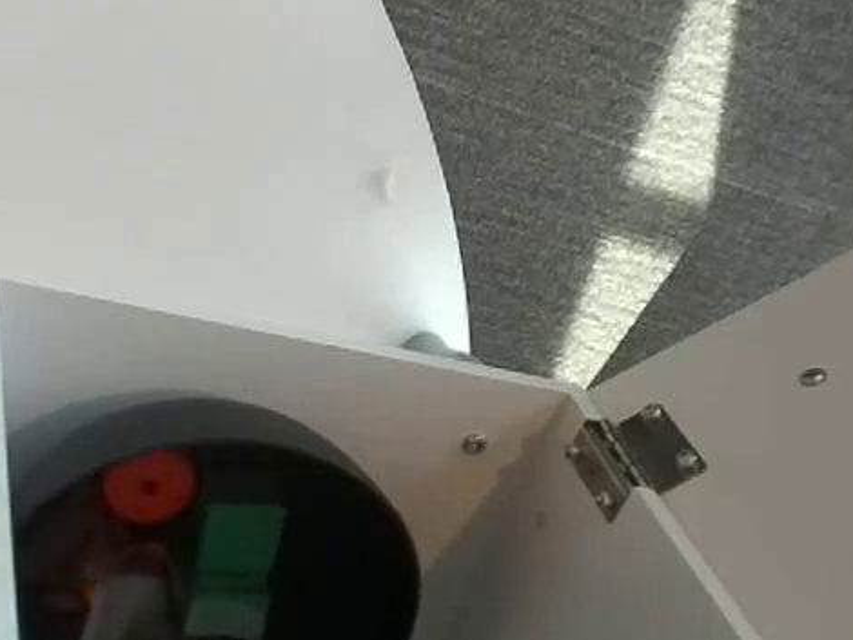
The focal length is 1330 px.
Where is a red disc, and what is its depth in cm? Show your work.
Position in the image: (151, 486)
Edge pixels: (106, 505), (197, 475)
Apparent size = √((197 − 106)² + (505 − 475)²) = 96 px
True size ≈ 3.7 cm
Distance = focal length × true size ÷ apparent size = 1330 × 3.7 ÷ 96 = 51.3 cm
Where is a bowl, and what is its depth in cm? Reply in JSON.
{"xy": [360, 601], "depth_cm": 51.9}
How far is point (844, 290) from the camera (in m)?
0.526
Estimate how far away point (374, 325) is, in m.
0.589
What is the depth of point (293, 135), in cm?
53.4
